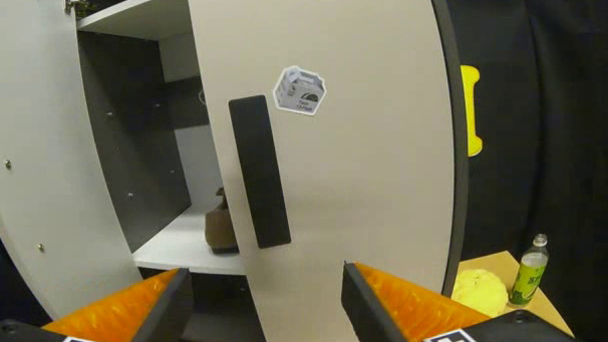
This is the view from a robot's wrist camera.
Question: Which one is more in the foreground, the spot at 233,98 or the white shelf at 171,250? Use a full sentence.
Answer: When the spot at 233,98 and the white shelf at 171,250 are compared by distance to the camera, the closer is the spot at 233,98.

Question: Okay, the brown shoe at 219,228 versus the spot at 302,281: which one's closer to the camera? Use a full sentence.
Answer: Between the brown shoe at 219,228 and the spot at 302,281, the one that comes first in depth is the spot at 302,281.

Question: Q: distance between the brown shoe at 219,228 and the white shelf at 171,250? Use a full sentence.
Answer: Measured in 3D, the distance from the brown shoe at 219,228 to the white shelf at 171,250 is 4.2 in.

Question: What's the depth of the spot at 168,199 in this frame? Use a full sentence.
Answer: From the viewpoint of this photo, the spot at 168,199 is 24.8 in away.

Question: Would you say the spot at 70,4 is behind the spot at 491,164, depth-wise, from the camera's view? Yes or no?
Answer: No

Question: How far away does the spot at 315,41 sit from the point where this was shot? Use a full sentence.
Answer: The distance from the camera to the spot at 315,41 is 11.7 in.

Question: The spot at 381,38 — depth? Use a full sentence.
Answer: The spot at 381,38 sits 11.8 in from the camera.

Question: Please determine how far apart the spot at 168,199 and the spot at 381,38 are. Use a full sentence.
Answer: The 3D distance between the spot at 168,199 and the spot at 381,38 comes to 21.3 in.

